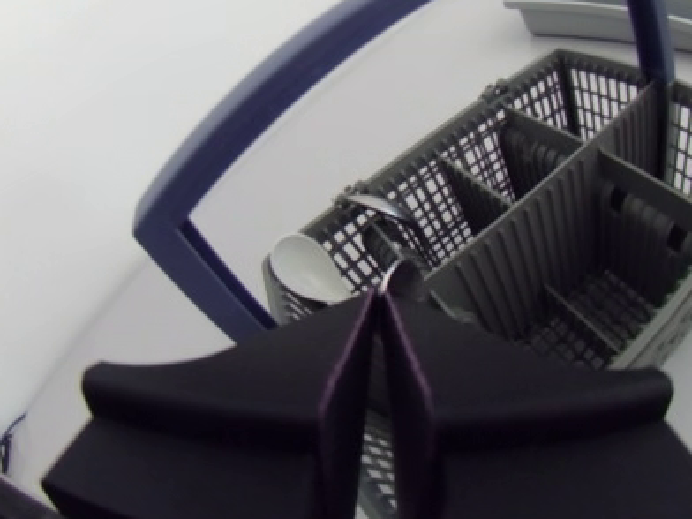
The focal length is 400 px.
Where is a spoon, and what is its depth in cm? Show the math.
Pixel: (302, 265)
Edges: (288, 288), (328, 256)
Size in pixels = √((328 − 288)² + (288 − 256)²) = 51 px
Real size ≈ 2.5 cm
Distance from the camera = focal length × real size ÷ size in pixels = 400 × 2.5 ÷ 51 = 19.6 cm
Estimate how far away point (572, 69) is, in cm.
21.9
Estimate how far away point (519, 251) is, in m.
0.167
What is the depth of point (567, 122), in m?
0.242
